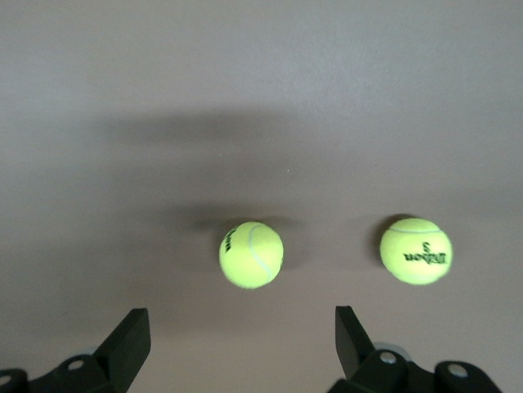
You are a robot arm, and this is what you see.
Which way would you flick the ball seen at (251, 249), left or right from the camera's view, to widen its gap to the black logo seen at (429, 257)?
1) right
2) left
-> 2
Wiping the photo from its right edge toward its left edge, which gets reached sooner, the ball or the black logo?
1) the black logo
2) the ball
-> 1
